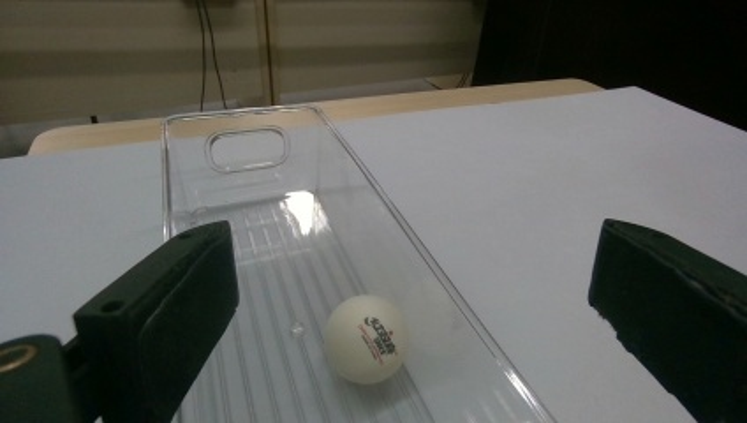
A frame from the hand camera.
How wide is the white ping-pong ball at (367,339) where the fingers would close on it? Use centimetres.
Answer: About 3.8 centimetres
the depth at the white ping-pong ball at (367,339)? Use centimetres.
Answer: About 16.7 centimetres
